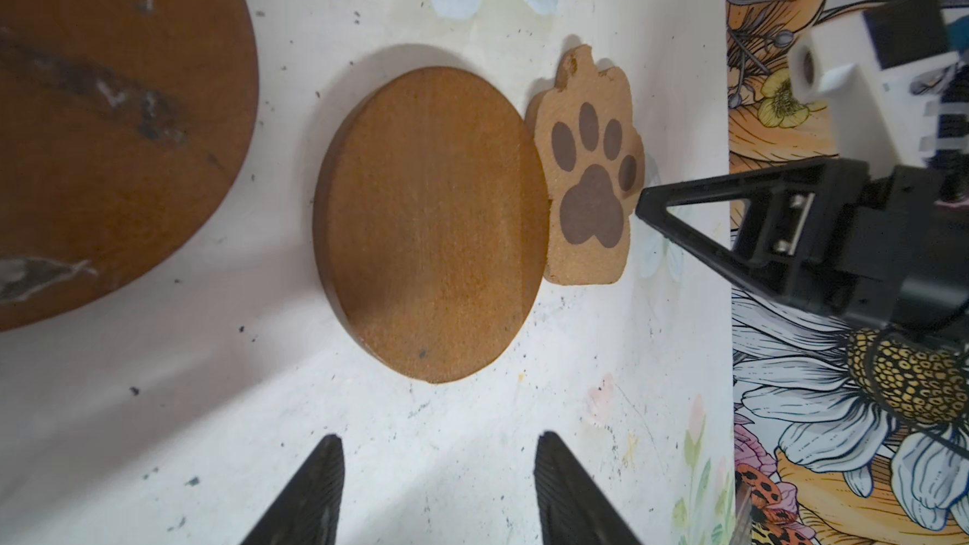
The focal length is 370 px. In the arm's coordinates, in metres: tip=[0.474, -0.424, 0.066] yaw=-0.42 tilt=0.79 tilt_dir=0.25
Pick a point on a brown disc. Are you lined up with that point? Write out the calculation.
Brown disc: at (431, 221)
Where the gripper would land if it went straight down: (358, 402)
Offset right in the image: about 0.023 m
Offset up in the image: about 0.059 m
Image right, in the arm's axes = (cos(yaw), sin(yaw)) = (cos(-0.42), sin(-0.42)) = (0.913, -0.408)
Image up, in the arm's axes = (-sin(yaw), cos(yaw)) = (0.408, 0.913)
Move = offset right * image right + offset up * image up = 0.023 * (0.913, -0.408) + 0.059 * (0.408, 0.913) = (0.045, 0.044) m
Target = tip + move = (0.474, -0.424) + (0.045, 0.044) = (0.519, -0.380) m
Length of the move = sqrt(0.045^2 + 0.044^2) = 0.063 m
Lined up (within 0.02 m)? 0.063 >= 0.02, so no
